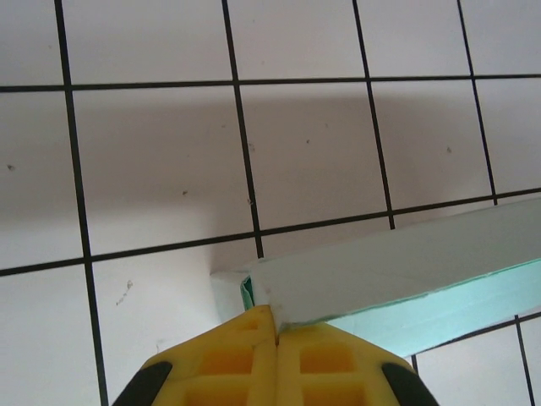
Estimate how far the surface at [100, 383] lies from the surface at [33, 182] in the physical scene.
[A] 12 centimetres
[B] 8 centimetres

A

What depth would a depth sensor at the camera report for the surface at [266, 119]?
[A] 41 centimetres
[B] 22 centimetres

B

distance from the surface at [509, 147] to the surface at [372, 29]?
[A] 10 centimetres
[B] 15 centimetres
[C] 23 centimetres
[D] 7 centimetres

B

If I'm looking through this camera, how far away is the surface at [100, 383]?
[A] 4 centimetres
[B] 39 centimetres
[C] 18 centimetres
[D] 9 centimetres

C

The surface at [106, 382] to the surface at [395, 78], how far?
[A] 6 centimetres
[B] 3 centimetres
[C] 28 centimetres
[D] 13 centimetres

C

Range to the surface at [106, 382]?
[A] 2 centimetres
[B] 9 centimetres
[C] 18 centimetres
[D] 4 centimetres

C

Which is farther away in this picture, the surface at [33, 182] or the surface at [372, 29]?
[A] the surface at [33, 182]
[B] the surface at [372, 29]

B

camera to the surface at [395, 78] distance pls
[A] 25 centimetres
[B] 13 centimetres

A

